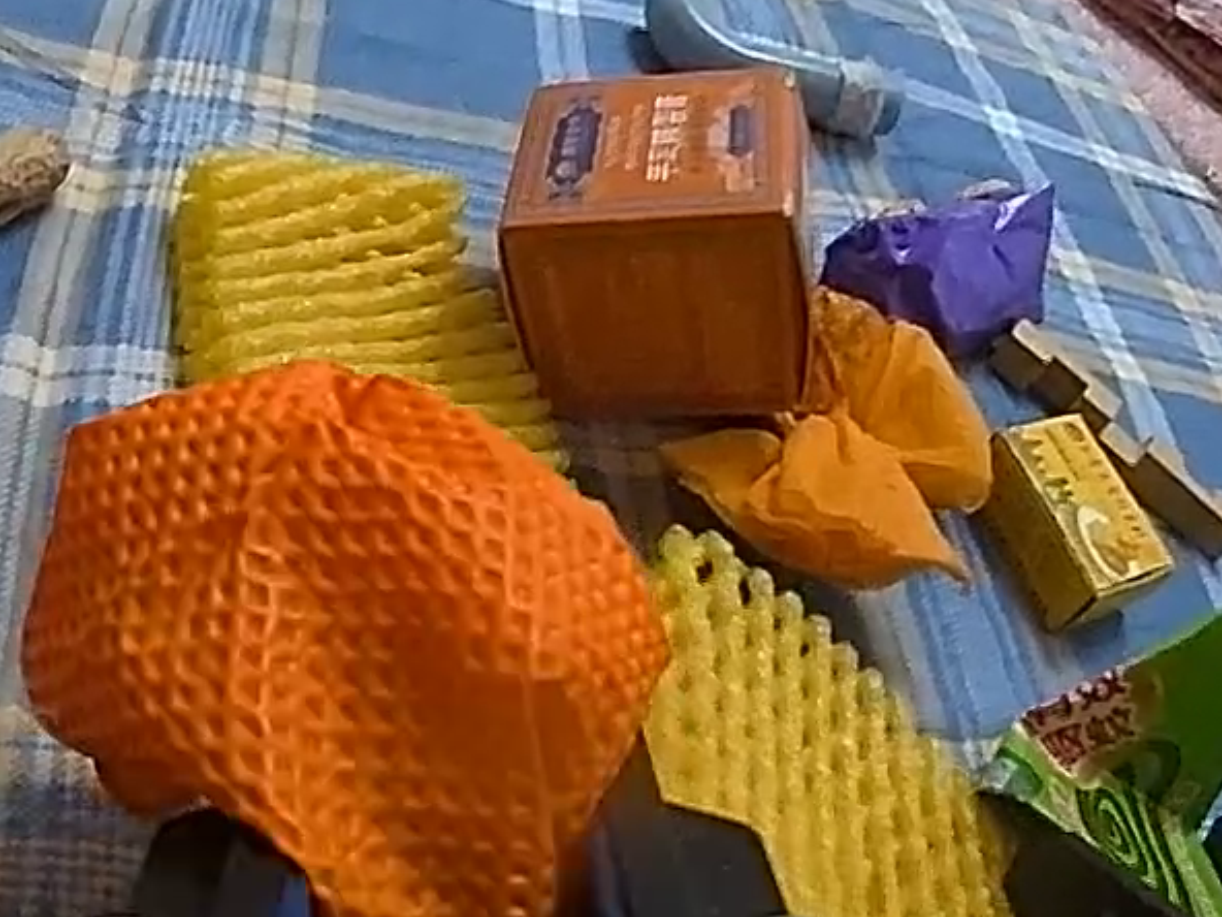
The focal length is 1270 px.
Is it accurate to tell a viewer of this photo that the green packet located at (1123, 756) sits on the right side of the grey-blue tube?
Yes
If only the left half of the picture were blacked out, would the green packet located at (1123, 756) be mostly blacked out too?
No
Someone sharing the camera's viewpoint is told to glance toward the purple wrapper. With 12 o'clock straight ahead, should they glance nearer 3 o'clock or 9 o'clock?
3 o'clock
